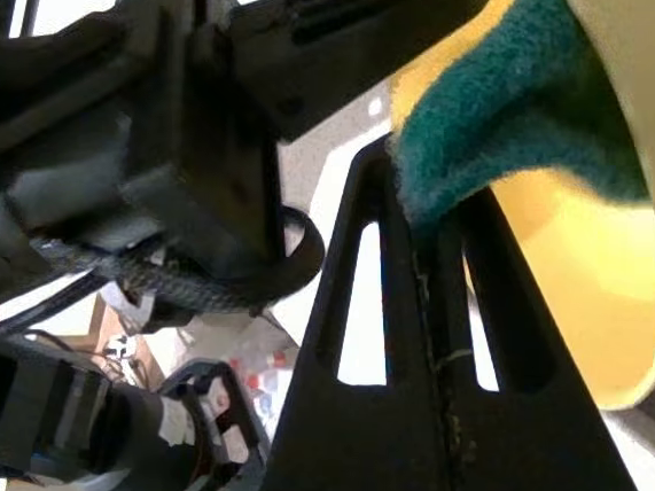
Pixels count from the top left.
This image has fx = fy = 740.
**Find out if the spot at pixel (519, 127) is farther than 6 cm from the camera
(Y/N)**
Y.

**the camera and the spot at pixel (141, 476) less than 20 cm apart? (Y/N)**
N.

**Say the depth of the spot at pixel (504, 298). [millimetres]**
Around 96 mm.

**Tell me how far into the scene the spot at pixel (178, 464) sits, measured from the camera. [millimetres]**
Looks like 556 mm.

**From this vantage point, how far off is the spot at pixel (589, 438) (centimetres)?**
7.7 cm, roughly.

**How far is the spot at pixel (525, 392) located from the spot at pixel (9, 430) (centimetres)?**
My estimate is 43.4 cm.

